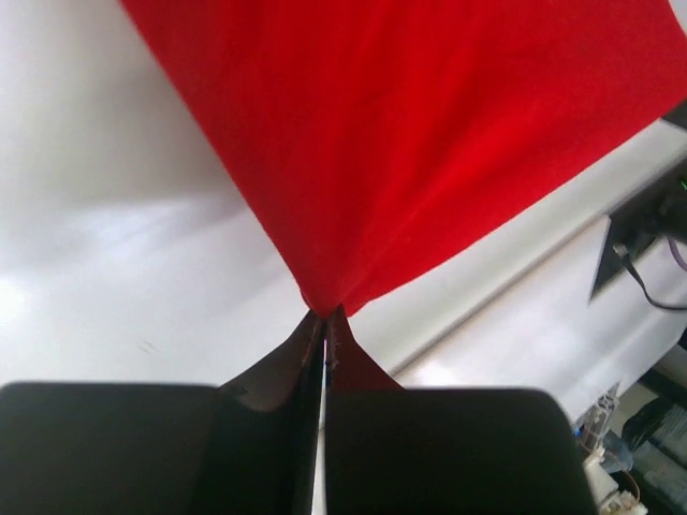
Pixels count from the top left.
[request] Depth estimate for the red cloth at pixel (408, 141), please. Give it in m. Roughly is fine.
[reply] ~0.15 meters
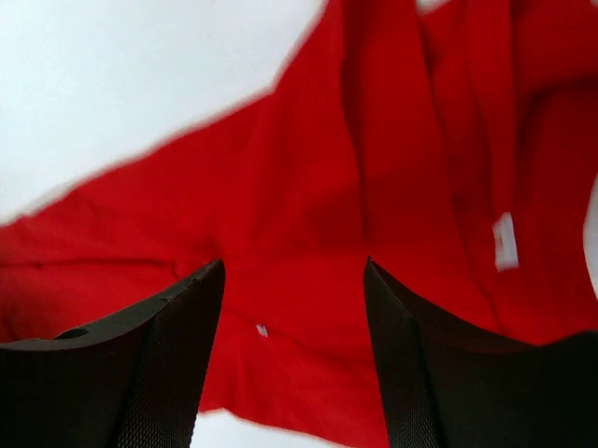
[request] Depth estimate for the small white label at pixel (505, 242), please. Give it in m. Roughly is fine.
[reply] ~0.17 meters
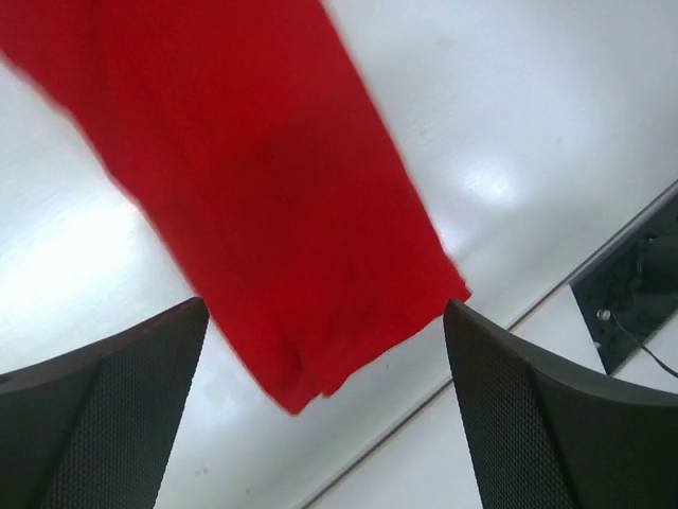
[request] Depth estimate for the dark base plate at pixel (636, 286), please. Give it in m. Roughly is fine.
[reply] ~0.41 meters
